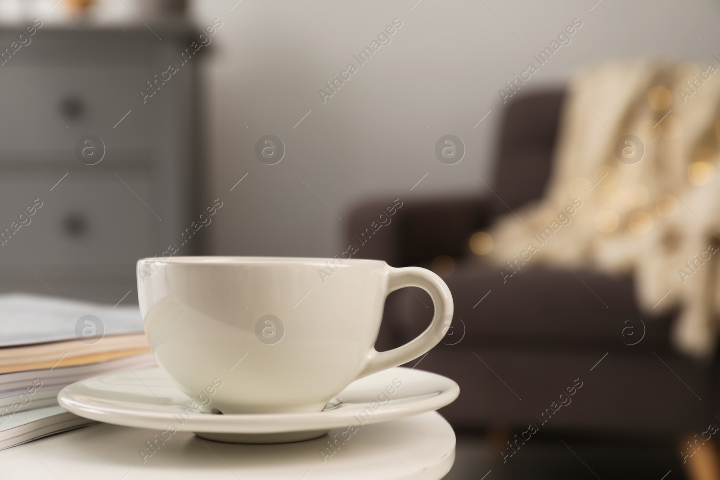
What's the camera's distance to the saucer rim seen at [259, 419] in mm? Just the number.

362

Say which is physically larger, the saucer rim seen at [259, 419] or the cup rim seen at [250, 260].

saucer rim

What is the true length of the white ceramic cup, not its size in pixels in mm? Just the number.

124

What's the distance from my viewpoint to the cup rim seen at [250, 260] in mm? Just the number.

402

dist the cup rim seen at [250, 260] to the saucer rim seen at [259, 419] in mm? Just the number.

71

